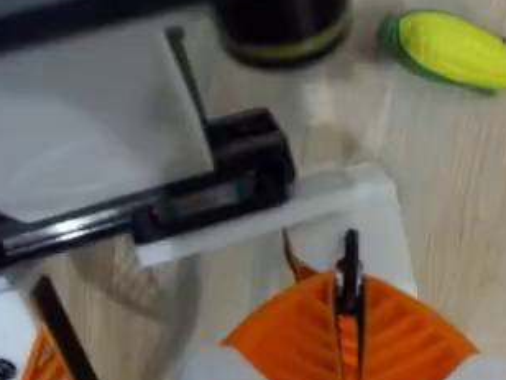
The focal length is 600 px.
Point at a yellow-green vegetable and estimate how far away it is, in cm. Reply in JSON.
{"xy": [439, 43], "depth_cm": 32.9}
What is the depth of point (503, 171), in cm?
39.2
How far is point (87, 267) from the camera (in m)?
0.377
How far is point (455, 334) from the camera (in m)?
0.178
